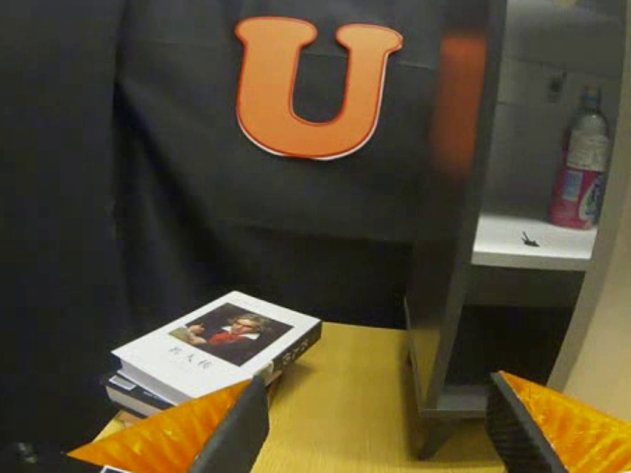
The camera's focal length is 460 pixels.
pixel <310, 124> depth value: 30.2 inches.
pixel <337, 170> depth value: 30.8 inches.
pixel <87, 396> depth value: 33.1 inches.
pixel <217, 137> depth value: 31.2 inches.
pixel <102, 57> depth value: 27.2 inches.
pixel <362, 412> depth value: 22.6 inches.
